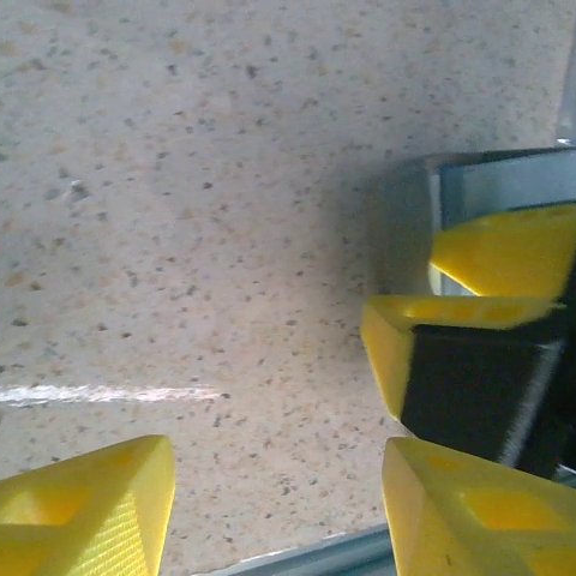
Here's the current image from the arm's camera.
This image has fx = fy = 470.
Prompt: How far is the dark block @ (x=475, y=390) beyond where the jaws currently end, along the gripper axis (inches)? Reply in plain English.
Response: Along the gripper's pointing direction, the dark block @ (x=475, y=390) lies ahead of the fingertips by 1.3 in.

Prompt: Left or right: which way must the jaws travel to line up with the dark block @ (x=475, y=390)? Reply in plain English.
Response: The dark block @ (x=475, y=390) is positioned to the gripper's right.

